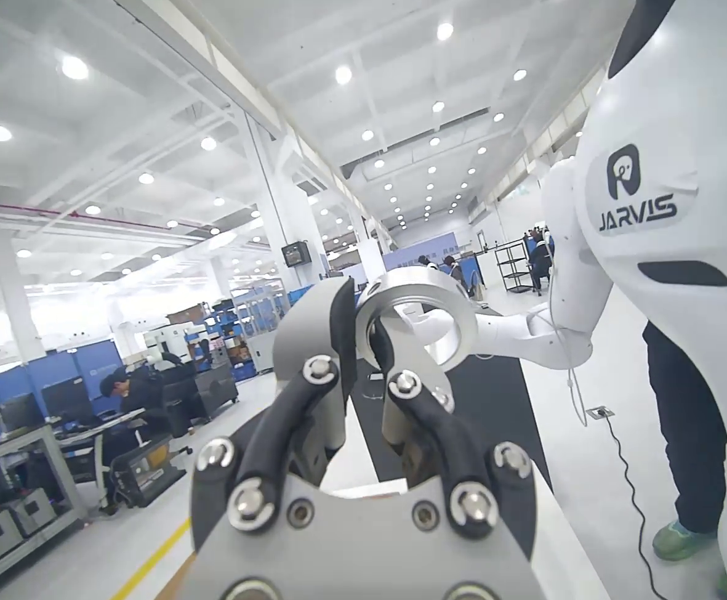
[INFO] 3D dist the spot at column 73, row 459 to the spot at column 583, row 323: 3.8 m
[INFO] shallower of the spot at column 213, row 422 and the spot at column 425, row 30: The spot at column 425, row 30
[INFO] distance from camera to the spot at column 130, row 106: 3.1 m
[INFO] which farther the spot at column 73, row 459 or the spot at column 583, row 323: The spot at column 73, row 459
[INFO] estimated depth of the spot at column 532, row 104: 5.5 m
